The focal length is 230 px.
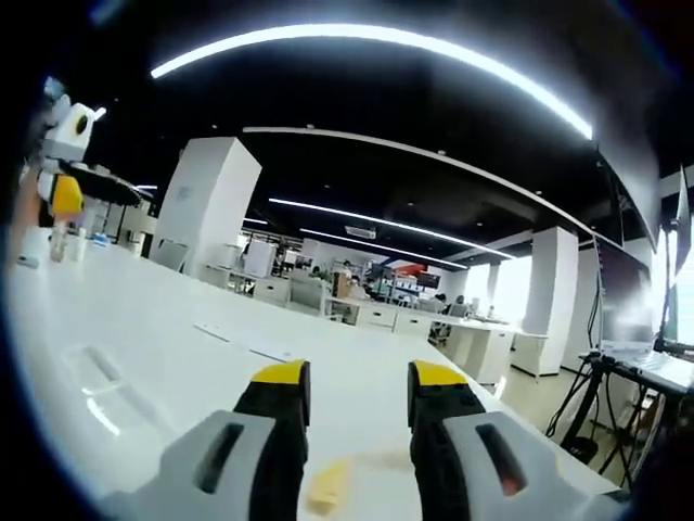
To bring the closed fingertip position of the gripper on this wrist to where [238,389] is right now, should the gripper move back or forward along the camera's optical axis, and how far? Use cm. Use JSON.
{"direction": "forward", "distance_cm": 14.0}

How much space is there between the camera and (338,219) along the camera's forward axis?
4.836 meters

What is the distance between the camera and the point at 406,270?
485.1 cm

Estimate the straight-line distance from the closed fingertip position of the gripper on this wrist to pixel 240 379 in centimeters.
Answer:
29.7

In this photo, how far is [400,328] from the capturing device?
7.630 feet

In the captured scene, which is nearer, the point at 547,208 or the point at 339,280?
the point at 339,280

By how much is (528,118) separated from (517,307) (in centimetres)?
383.6

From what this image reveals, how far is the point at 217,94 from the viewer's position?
193.0 centimetres

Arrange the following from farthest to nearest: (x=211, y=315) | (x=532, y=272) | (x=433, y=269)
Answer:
(x=433, y=269) > (x=532, y=272) > (x=211, y=315)

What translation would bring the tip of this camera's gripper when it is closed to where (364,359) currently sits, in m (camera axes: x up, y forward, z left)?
(-0.201, 0.450, -0.002)

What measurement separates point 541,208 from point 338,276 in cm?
350.6

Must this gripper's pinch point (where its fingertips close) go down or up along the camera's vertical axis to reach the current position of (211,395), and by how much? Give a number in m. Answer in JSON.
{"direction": "down", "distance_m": 0.121}

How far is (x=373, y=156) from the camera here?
3.058m

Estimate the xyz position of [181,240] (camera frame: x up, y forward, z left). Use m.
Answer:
(0.330, 2.419, 2.442)

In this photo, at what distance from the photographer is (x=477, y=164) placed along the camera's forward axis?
2.658 m

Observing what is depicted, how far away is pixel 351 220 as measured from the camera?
4.807 metres

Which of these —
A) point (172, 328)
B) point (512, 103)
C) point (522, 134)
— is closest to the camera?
point (172, 328)

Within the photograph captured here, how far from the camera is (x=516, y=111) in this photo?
153.6 centimetres

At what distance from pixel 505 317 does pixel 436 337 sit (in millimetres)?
1807

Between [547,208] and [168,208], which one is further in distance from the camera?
[547,208]

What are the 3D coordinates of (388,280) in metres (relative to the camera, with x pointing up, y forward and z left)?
(-0.320, 4.528, -0.575)

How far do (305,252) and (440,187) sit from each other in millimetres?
3067

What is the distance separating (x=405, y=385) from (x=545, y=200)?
3.773 metres

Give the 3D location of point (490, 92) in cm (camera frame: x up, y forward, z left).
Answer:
(167.5, 147.4, -127.5)

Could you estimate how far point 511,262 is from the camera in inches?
185.63

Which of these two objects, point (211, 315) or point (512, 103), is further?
point (512, 103)

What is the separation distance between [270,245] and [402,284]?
9.342ft
